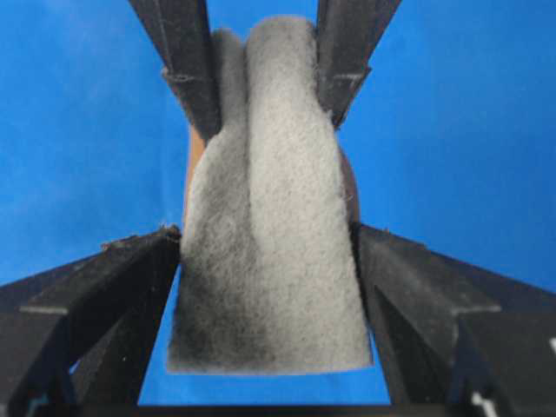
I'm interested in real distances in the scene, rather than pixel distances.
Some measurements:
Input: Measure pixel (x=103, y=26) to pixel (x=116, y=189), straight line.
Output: The distance is about 12.4 cm.
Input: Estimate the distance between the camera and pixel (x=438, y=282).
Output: Its depth is about 9.4 cm.
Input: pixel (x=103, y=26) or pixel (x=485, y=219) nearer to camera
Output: Pixel (x=485, y=219), it seems.
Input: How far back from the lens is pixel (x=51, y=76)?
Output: 36.8 cm.
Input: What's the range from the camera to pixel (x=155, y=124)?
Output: It's roughly 34.7 cm from the lens.
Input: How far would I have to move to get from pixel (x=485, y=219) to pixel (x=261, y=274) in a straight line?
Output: Roughly 21.3 cm in a straight line.
